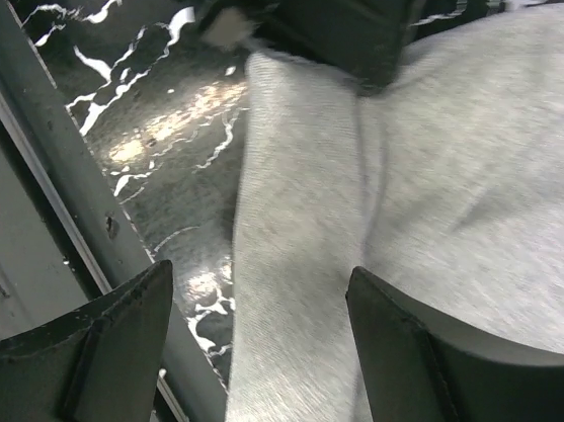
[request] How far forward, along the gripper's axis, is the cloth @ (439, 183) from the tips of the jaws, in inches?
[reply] 1.6in.
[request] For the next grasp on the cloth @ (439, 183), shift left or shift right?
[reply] Right.
